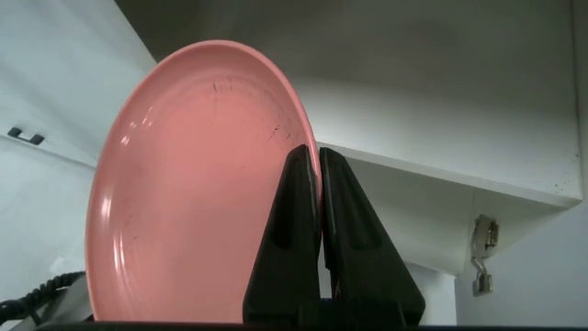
Which one is more in the foreground, the spot at (140, 199) or the spot at (216, 53)?
(1) the spot at (216, 53) (2) the spot at (140, 199)

1

Assess if the spot at (159, 147) is at a larger distance from the camera than the spot at (236, 237).
(1) Yes (2) No

1

So how far away from us is the spot at (521, 165) in this picture?
(1) 34.4 cm (2) 24.0 cm (3) 16.8 cm

2

Where along the depth axis is the plate at pixel (184, 192), counting from the camera?
(1) 30.0 cm (2) 19.9 cm

2

Need depth of the spot at (116, 176) from the camera.
(1) 43.2 cm (2) 21.6 cm

2

Distance of the spot at (140, 199) relative to the spot at (159, 147)?
(1) 6.0 cm (2) 4.1 cm

2

How far into the scene is the spot at (190, 282), counting from the camera?
(1) 29.4 cm (2) 18.4 cm (3) 11.5 cm

2

I'm wondering how far the plate at pixel (184, 192) is from the spot at (190, 282).
(1) 5.7 cm (2) 3.9 cm

1

